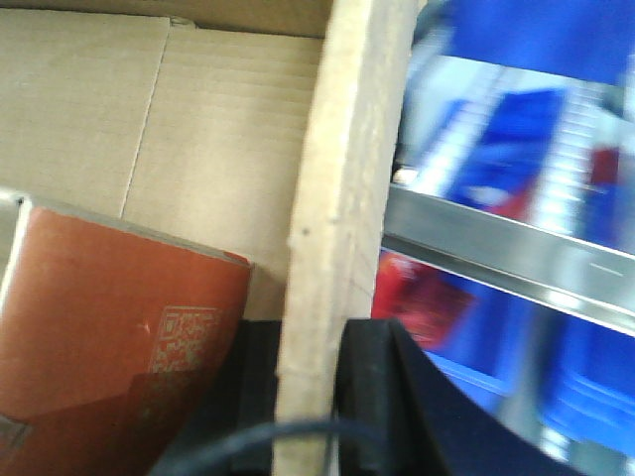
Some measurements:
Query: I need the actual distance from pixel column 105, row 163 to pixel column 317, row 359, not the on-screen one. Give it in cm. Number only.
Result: 26.1
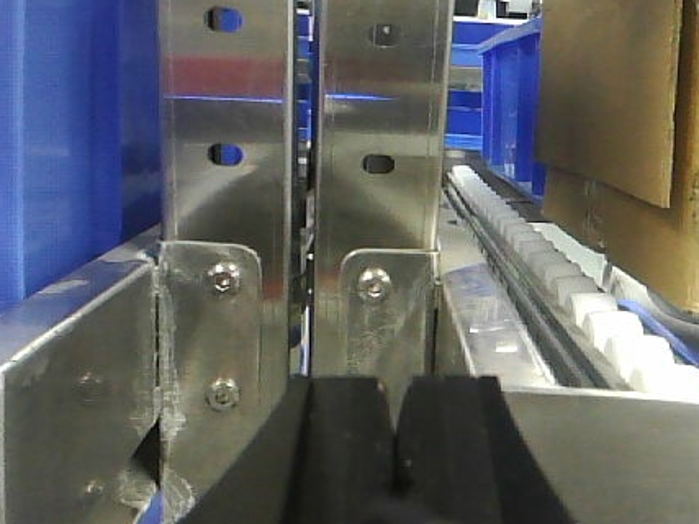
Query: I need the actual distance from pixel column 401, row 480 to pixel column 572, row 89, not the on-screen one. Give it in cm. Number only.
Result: 43.1
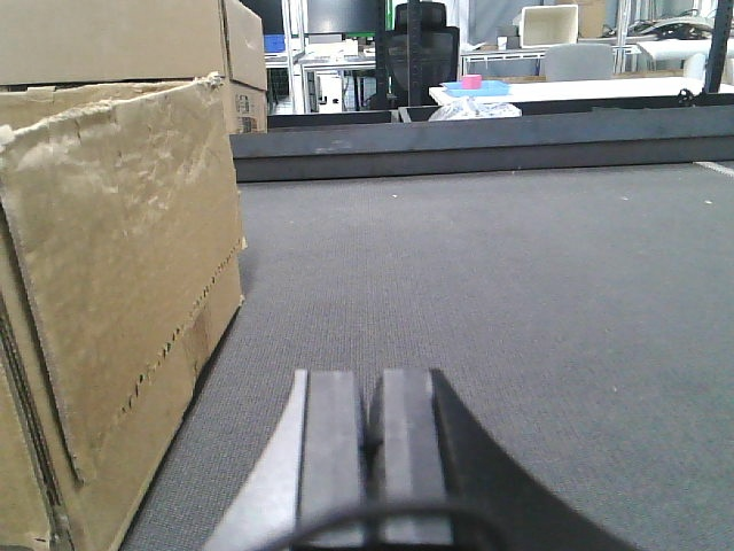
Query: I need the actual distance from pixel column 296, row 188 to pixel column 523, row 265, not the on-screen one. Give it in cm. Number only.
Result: 44.0
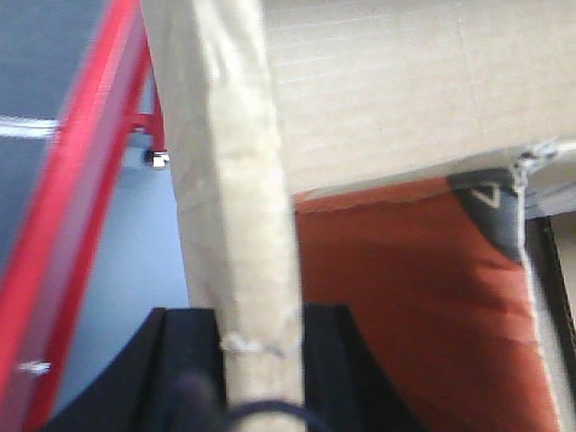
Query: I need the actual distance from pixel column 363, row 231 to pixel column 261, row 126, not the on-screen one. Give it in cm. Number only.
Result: 7.5
